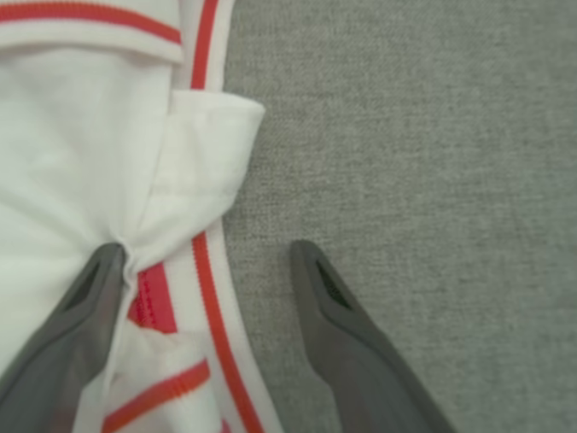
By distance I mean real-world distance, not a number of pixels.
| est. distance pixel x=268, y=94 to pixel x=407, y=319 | 2.4 inches. |
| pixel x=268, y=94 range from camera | 4.0 inches. |
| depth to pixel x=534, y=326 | 4.2 inches. |
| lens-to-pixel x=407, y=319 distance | 3.9 inches. |
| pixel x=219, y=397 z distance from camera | 3.4 inches. |
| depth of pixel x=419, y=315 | 3.9 inches. |
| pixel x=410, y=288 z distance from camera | 4.0 inches. |
